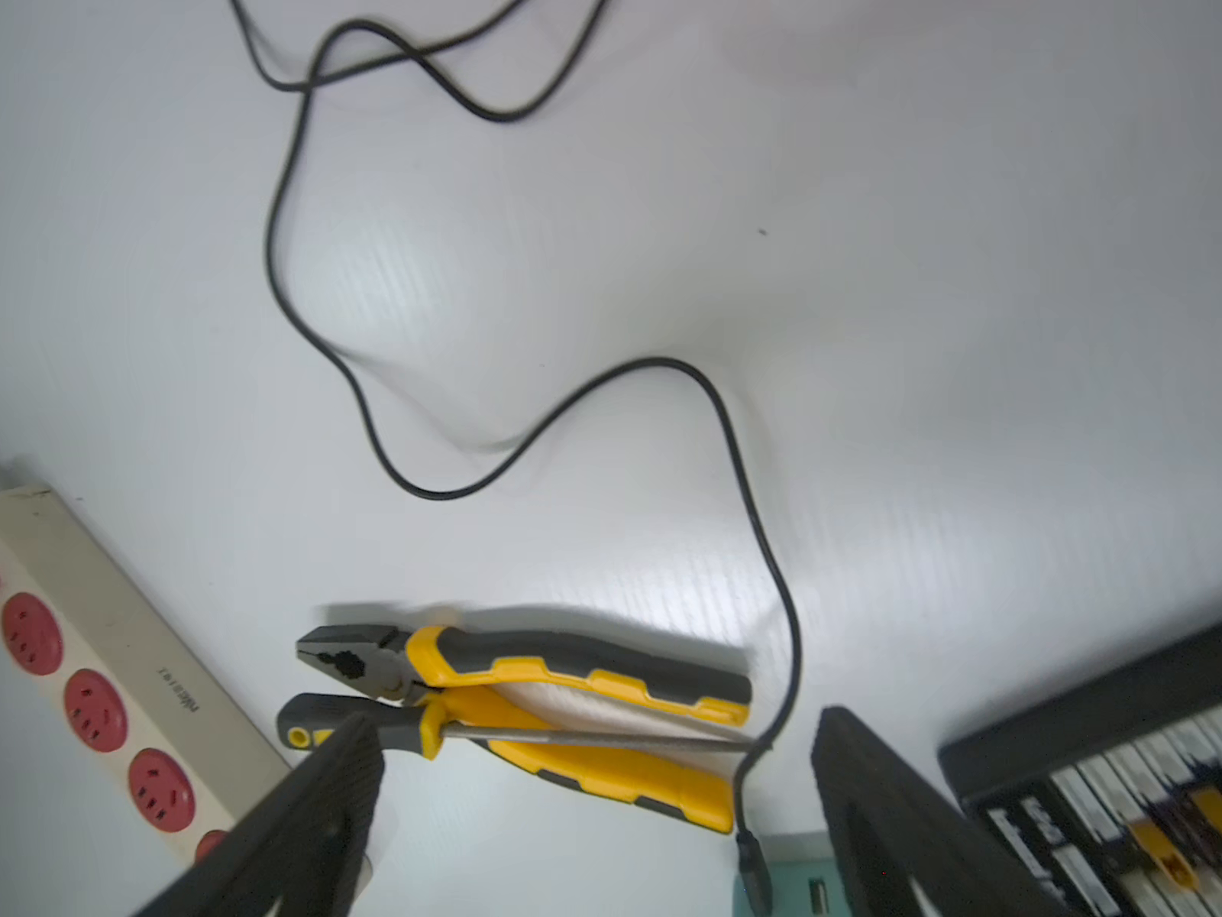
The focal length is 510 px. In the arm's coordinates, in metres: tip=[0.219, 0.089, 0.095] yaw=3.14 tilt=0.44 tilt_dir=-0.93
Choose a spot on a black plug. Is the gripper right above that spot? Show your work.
Black plug: pixel (750, 854)
Going straight down, the gripper lands at: (666, 573)
Gap right in the picture ≈ 0.032 m
Gap up in the picture ≈ -0.094 m
Picture right, in the arm's axes = (cos(yaw), sin(yaw)) = (cos(3.14), sin(3.14)) = (-1.000, 0.002)
Picture up, in the arm's axes = (-sin(yaw), cos(yaw)) = (-0.002, -1.000)
Move = gap right × picture right + gap up × picture up = 0.032 × (-1.000, 0.002) + (-0.094) × (-0.002, -1.000) = (-0.032, 0.094) m
New position = tip + move = (0.219, 0.089) + (-0.032, 0.094) = (0.187, 0.183) m
Distance to move = √((-0.032)² + 0.094²) = 0.099 m
Lined up (within 0.02 m)? 0.099 ≥ 0.02, so no
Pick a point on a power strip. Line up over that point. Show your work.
Power strip: pixel (144, 708)
Going straight down, the gripper lands at: (666, 573)
Gap right in the picture ≈ -0.223 m
Gap up in the picture ≈ -0.070 m
Picture right, in the arm's axes = (cos(yaw), sin(yaw)) = (cos(3.14), sin(3.14)) = (-1.000, 0.002)
Picture up, in the arm's axes = (-sin(yaw), cos(yaw)) = (-0.002, -1.000)
Move = gap right × picture right + gap up × picture up = -0.223 × (-1.000, 0.002) + (-0.070) × (-0.002, -1.000) = (0.223, 0.070) m
New position = tip + move = (0.219, 0.089) + (0.223, 0.070) = (0.442, 0.159) m
Distance to move = √(0.223² + 0.070²) = 0.234 m
Already lined up (within 0.02 m)? 0.234 ≥ 0.02, so no
